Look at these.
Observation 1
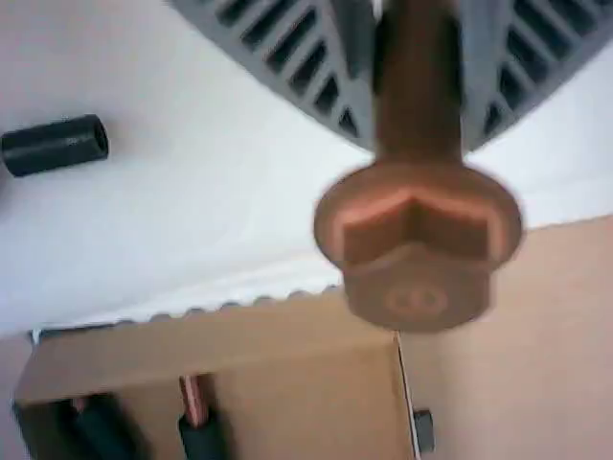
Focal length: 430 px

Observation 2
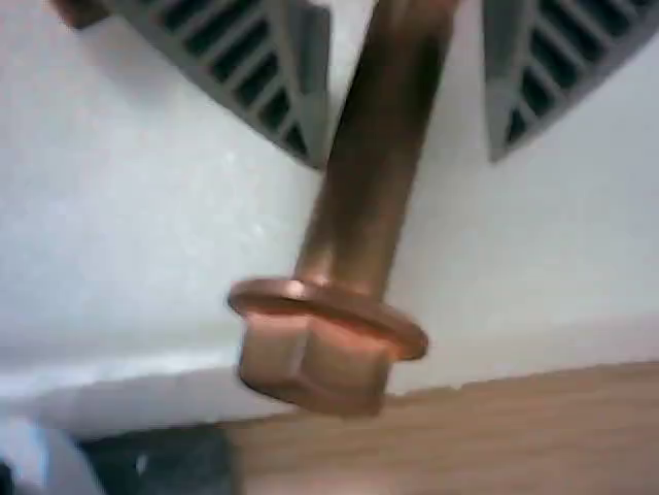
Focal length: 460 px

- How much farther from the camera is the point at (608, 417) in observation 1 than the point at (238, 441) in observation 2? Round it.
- 13 centimeters.
